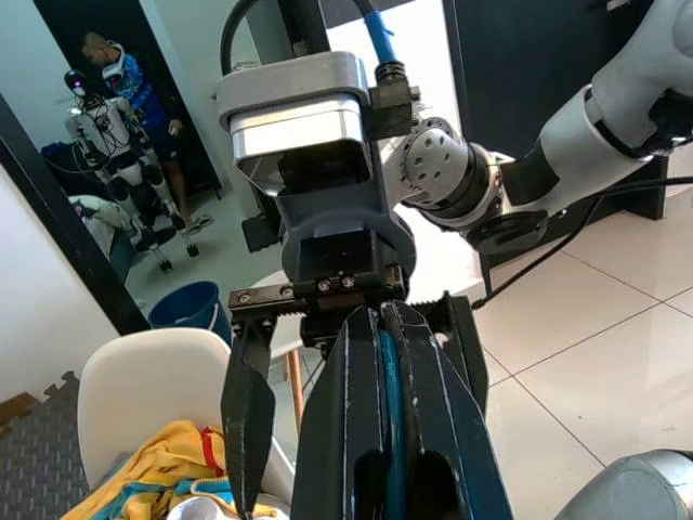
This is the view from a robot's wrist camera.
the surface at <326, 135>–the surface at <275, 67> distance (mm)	26
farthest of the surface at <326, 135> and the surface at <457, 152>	surface at <457, 152>
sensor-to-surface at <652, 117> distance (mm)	253
